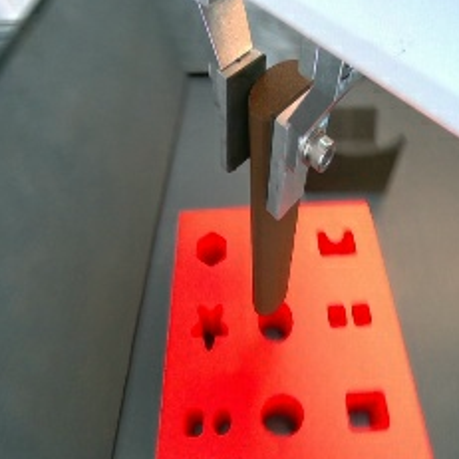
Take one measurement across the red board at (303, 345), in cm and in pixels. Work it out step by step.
Actual span ≈ 22.8 cm
Endpoints: (167, 345), (404, 345)
Span in pixels = 404 - 167 = 237 px
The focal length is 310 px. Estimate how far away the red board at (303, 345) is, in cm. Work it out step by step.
Depth = focal length × actual span / span in pixels = 310 × 22.8 / 237 = 29.8 cm
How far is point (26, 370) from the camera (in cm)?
27.1
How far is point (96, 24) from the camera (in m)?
0.449
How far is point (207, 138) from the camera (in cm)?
51.7
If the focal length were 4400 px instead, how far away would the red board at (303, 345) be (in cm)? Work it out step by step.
Depth = focal length × actual span / span in pixels = 4400 × 22.8 / 237 = 423.3 cm
